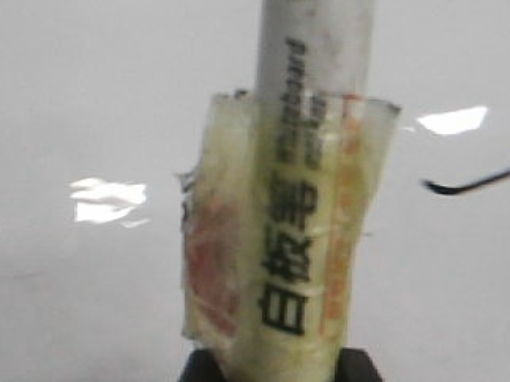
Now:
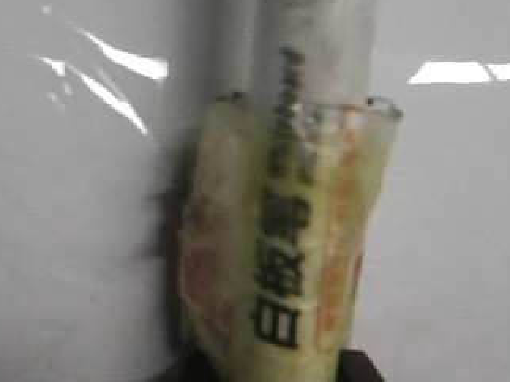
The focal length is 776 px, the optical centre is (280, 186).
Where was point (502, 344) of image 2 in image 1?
hidden
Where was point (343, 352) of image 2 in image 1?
on the gripper
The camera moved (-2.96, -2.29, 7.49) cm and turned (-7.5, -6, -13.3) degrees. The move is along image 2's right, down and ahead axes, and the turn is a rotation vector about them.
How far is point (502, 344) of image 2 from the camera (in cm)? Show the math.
Same point in image 1: hidden, so can't triangulate
Depth ~ 15.4 cm
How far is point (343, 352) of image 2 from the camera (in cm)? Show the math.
Same point in image 1: it moves with the camera, so can't triangulate
Depth ~ 11.3 cm
